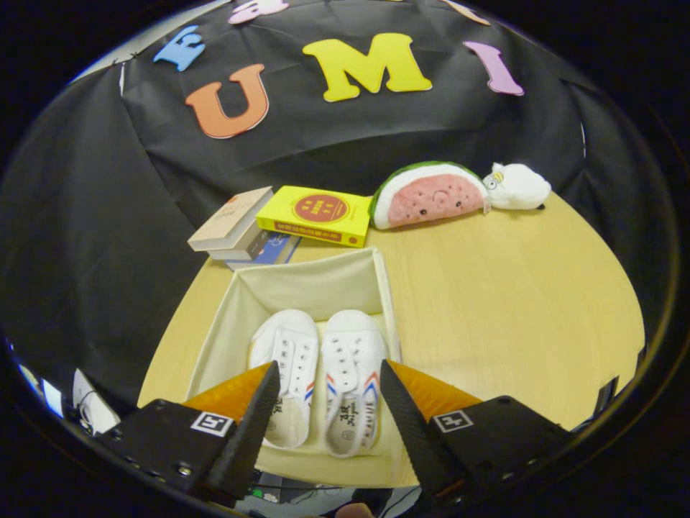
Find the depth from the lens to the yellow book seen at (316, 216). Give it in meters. 0.55m, roughly.
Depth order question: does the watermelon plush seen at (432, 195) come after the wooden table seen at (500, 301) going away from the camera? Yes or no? Yes
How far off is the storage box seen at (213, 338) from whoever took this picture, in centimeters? The depth is 24cm.
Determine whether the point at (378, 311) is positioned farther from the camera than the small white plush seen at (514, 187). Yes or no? No
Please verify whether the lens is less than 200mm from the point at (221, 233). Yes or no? No
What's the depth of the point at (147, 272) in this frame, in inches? The camera is 28in from the point at (147, 272).
